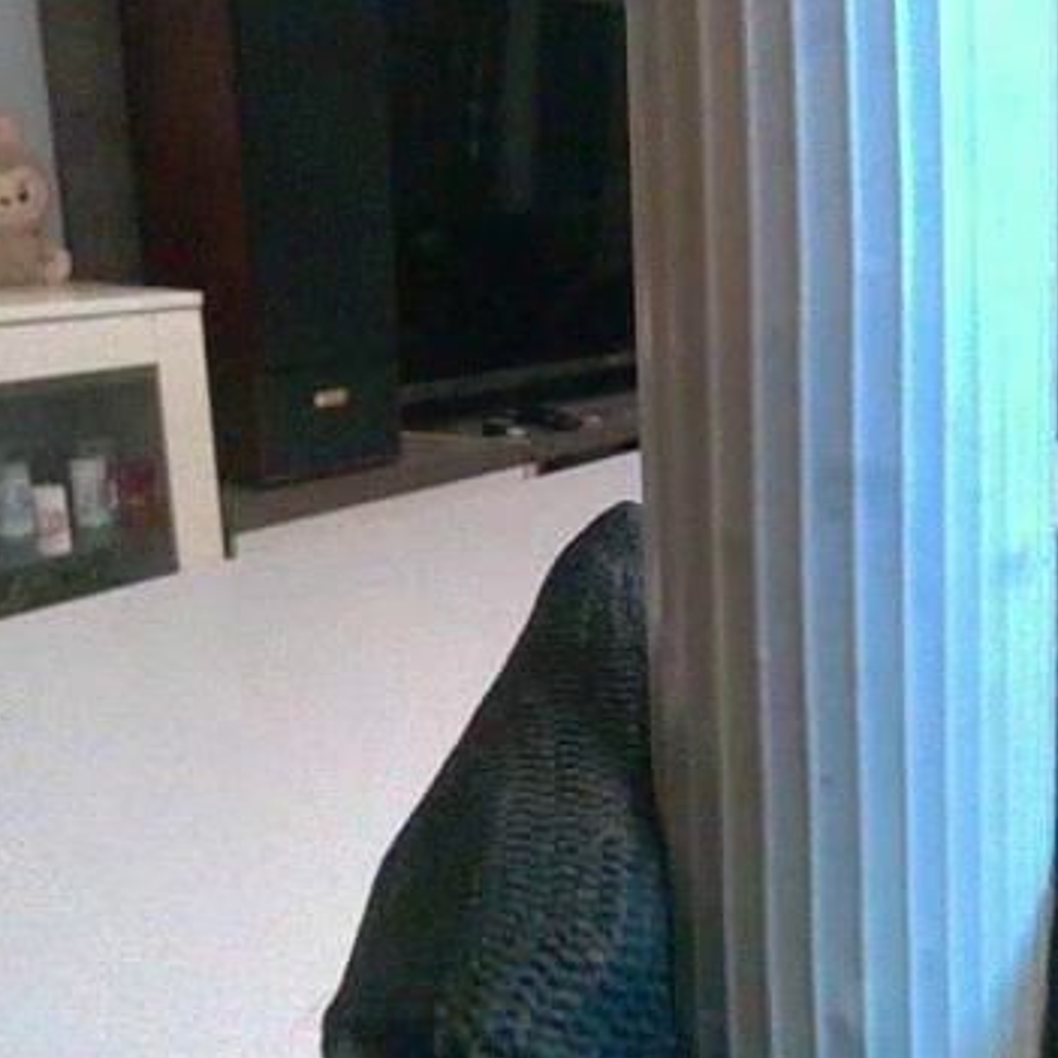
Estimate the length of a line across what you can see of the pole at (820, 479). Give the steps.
Real size ≈ 2.1 cm
Opposite edges: (643, 479), (1053, 479)
Apparent size = 1053 − 643 = 410 px
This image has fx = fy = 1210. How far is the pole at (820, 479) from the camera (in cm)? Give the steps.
Distance from the camera = focal length × real size / apparent size = 1210 × 2.1 / 410 = 6.2 cm
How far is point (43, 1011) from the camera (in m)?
0.46
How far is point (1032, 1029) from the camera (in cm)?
6.2
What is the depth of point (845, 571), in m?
0.06
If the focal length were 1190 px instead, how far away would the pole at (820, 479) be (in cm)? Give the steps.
Distance from the camera = focal length × real size / apparent size = 1190 × 2.1 / 410 = 6.1 cm
